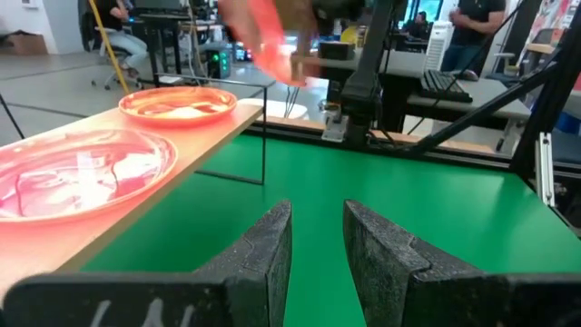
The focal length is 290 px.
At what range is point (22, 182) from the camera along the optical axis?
0.236 m

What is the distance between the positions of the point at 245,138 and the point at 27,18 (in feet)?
19.303

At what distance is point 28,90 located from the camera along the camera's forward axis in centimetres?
351.8

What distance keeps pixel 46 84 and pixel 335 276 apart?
4.905 m

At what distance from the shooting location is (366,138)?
71.6 cm

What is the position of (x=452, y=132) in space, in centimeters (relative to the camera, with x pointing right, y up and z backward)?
(36.0, 7.8, -65.9)

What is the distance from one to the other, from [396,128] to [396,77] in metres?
0.174

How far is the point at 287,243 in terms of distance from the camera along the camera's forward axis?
0.089 metres

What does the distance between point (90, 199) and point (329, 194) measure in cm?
38.0

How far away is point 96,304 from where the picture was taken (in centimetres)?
3.5

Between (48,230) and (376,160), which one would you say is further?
(376,160)

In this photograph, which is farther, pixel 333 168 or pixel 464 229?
pixel 333 168

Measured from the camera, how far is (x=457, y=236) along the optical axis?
44.7cm

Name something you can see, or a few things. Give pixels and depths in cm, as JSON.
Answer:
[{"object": "pink plate", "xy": [82, 173], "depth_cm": 26.4}]

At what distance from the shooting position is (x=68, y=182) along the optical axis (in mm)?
248

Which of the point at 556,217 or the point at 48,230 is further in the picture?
the point at 556,217

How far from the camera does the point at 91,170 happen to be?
0.887 ft

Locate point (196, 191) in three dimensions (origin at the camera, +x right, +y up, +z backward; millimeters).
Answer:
(-169, -43, -515)
